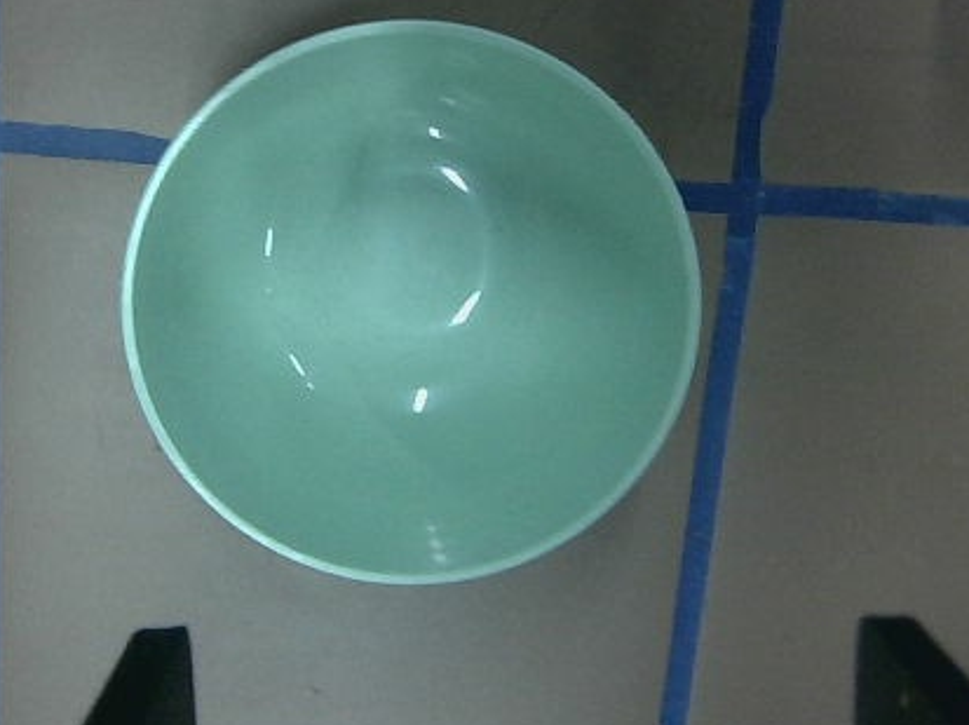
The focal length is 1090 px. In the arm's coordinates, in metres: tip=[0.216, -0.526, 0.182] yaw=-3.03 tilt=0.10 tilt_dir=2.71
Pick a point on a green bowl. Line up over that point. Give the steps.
Green bowl: at (409, 299)
Where the gripper would land: (424, 336)
Gap right in the picture ≈ -0.005 m
Gap up in the picture ≈ 0.013 m
Picture right, in the arm's axes = (cos(yaw), sin(yaw)) = (cos(-3.03), sin(-3.03)) = (-0.994, -0.111)
Picture up, in the arm's axes = (-sin(yaw), cos(yaw)) = (0.111, -0.994)
Move = gap right × picture right + gap up × picture up = -0.005 × (-0.994, -0.111) + 0.013 × (0.111, -0.994) = (0.006, -0.012) m
Goal = tip + move = (0.216, -0.526) + (0.006, -0.012) = (0.222, -0.538) m
Length of the move = √(0.006² + (-0.012)²) = 0.013 m
Lined up to begin with (within 0.02 m)? 0.013 < 0.02, so yes
